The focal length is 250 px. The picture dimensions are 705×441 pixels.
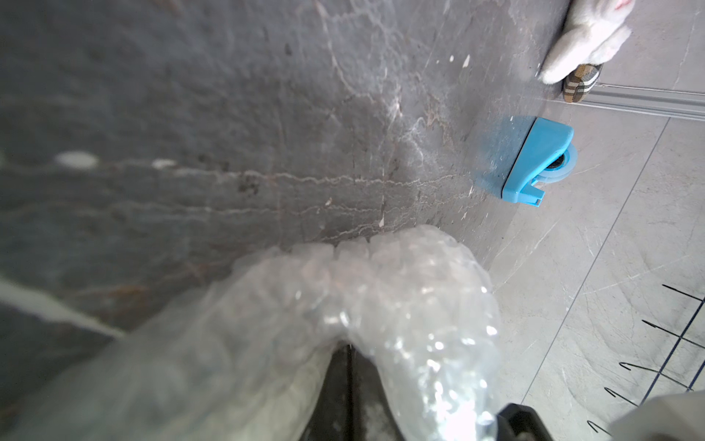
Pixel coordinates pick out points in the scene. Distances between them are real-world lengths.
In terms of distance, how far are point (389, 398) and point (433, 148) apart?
96mm

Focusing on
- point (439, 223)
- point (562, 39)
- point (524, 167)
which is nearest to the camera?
point (439, 223)

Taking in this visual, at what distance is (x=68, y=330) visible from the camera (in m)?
0.040

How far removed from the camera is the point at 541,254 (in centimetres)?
61.5

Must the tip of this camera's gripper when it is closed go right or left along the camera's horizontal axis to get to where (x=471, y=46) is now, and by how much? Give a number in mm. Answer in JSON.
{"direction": "right", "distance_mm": 53}

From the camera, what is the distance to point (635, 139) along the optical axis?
1.743 ft

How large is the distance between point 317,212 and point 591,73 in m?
0.447

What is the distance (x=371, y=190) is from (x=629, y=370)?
78.6 cm

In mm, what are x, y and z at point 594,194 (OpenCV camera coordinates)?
(560, -41, 565)

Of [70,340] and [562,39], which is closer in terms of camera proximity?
[70,340]

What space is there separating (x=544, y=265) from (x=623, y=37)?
0.528 metres

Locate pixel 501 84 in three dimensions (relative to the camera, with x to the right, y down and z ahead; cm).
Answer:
(9.7, -7.8, 15.8)

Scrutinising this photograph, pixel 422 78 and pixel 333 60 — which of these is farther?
pixel 422 78

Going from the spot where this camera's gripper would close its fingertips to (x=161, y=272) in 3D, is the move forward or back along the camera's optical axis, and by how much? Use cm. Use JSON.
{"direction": "back", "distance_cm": 4.8}

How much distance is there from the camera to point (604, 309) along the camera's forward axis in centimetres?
54.6

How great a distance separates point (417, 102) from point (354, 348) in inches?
3.44

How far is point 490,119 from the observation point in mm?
165

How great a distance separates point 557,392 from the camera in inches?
22.89

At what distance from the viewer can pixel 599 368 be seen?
1.786 ft

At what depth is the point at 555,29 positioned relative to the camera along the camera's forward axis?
0.215 m

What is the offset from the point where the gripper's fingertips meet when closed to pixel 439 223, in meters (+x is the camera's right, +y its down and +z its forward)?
(0.058, -0.045, 0.067)

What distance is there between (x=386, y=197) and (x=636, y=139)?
0.755 m

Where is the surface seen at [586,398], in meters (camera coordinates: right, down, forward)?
(0.528, 0.386, 0.551)

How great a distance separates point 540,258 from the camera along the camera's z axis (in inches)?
24.21

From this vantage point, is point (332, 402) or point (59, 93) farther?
point (332, 402)

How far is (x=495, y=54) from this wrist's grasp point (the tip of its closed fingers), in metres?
0.157

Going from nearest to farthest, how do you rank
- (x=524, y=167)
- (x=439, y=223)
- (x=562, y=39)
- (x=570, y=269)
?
1. (x=439, y=223)
2. (x=562, y=39)
3. (x=524, y=167)
4. (x=570, y=269)
